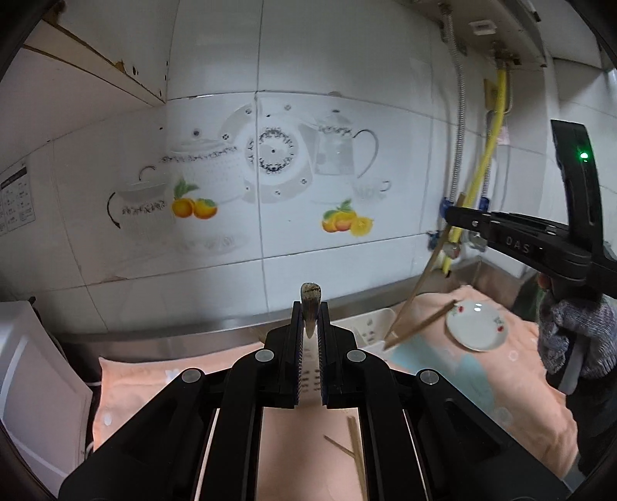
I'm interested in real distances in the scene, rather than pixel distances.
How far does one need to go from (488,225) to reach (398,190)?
0.292m

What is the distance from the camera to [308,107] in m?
0.295

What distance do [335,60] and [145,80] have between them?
265mm

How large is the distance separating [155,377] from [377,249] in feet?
1.672

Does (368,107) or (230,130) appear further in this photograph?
(368,107)

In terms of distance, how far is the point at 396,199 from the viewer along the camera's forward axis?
41.5cm

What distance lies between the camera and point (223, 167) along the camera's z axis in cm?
29.2

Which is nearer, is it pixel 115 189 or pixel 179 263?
pixel 115 189

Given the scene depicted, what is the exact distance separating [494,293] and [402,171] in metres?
0.514

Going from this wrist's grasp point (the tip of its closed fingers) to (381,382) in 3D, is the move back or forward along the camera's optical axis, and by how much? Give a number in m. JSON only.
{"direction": "back", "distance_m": 0.067}

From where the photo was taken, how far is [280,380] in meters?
0.069

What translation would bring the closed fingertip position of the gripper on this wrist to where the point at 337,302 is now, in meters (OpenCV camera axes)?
(0.052, 0.069, 0.322)

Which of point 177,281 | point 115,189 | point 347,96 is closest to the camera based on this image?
point 115,189

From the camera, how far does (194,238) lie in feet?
1.036

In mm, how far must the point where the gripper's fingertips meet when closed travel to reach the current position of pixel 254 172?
241

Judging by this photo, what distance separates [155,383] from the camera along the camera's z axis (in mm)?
334

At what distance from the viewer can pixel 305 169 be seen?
33.4cm

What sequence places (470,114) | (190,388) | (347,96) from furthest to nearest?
(470,114) > (347,96) > (190,388)

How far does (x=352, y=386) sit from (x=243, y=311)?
361mm

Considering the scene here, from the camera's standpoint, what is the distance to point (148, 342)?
0.323 metres

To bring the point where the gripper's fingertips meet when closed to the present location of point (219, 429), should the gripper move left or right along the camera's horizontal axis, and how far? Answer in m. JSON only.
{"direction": "left", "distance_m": 0.022}

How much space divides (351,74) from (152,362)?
1.965 ft

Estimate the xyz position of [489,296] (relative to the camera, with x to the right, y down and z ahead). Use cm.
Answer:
(56.1, 14.9, 58.1)

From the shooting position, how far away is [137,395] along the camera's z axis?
0.968 feet

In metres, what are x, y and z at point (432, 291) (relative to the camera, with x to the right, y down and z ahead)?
(0.311, 0.107, 0.542)

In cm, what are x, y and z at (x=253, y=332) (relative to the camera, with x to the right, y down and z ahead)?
(-10.0, 14.4, 38.9)

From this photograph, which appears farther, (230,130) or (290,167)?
(290,167)
